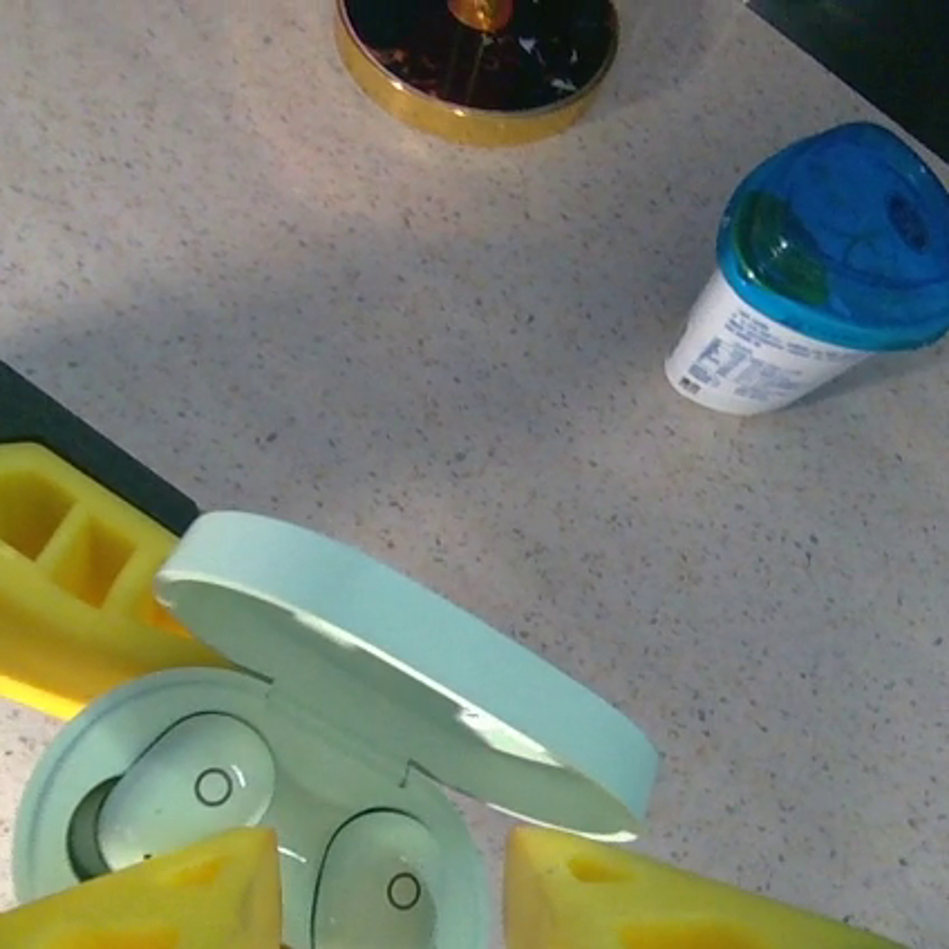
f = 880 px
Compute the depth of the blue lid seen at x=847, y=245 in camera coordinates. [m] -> Approximately 0.341 m.
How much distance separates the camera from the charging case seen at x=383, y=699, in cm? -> It's roughly 11.2 cm from the lens.
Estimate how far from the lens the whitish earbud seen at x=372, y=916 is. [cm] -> It's 10.4 cm away.
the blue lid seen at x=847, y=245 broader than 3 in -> yes
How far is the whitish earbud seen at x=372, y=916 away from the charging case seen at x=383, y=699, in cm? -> That's roughly 2.6 cm.
